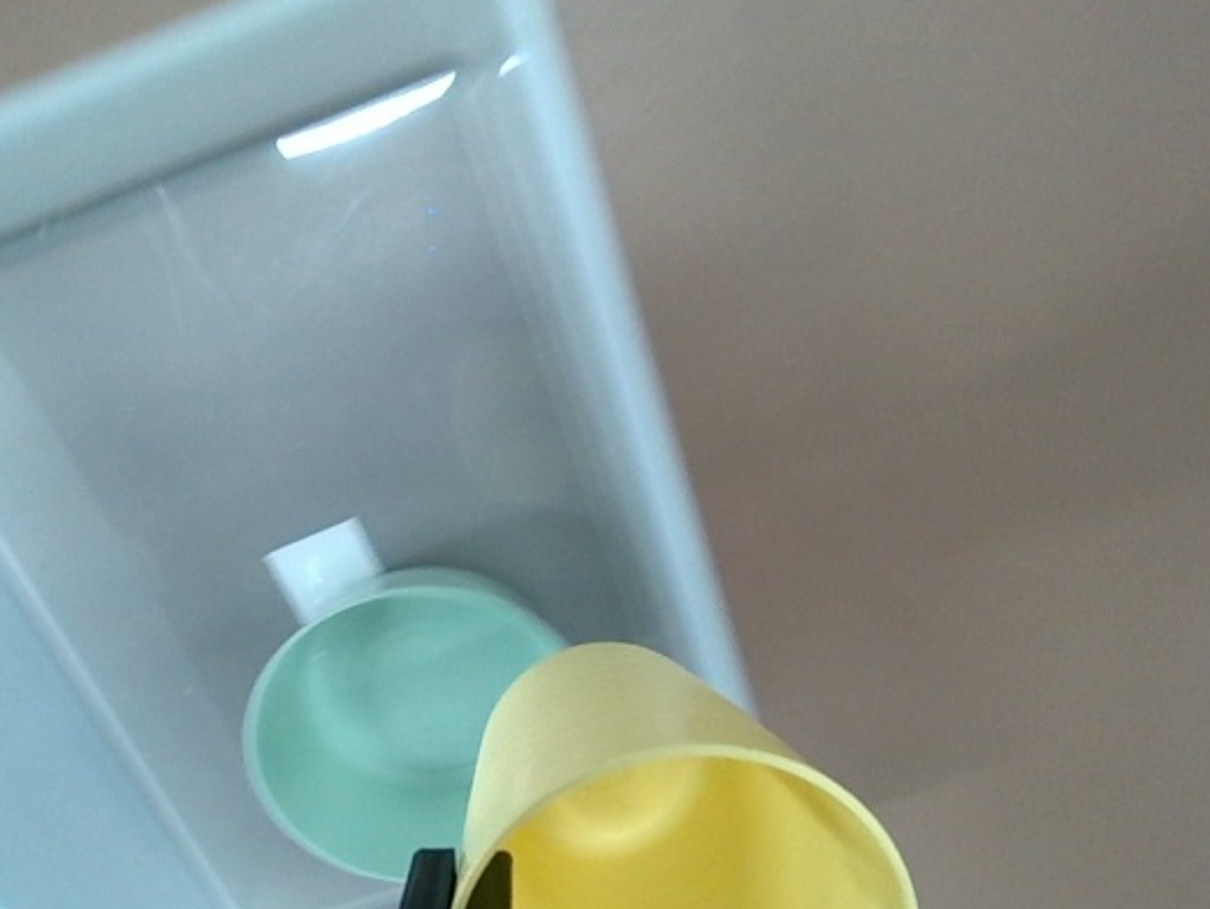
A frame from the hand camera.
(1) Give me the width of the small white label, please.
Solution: Something like 0.026m.
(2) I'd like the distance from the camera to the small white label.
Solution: Roughly 0.335m.
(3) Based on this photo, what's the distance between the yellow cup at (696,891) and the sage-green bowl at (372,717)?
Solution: It's about 0.173m.
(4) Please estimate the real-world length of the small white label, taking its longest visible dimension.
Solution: Probably 0.039m.
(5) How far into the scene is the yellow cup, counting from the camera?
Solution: Approximately 0.219m.
